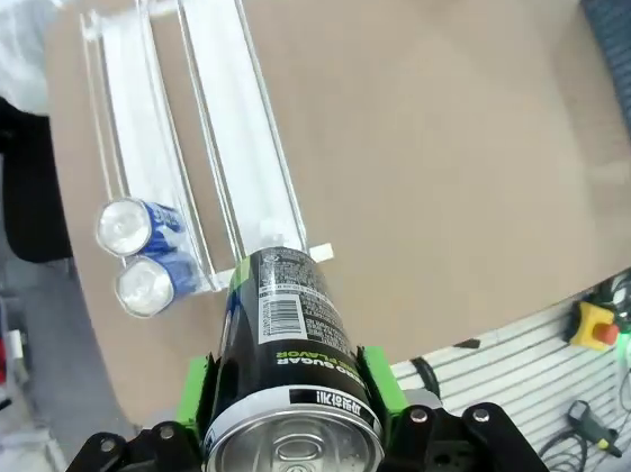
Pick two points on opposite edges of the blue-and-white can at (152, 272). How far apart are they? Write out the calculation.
Physical size ~ 4.8 cm
Opposite edges: (142, 255), (170, 303)
Apparent size = sqrt((170 - 142)**2 + (303 - 255)**2) = 56 px
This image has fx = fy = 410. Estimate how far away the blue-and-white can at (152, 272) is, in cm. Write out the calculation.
Distance = focal length * physical size / apparent size = 410 * 4.8 / 56 = 35.1 cm
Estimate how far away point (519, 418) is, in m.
0.604
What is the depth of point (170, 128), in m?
0.467
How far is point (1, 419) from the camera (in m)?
1.358
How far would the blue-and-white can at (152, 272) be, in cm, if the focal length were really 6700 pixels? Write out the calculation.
Distance = focal length * physical size / apparent size = 6700 * 4.8 / 56 = 574.3 cm
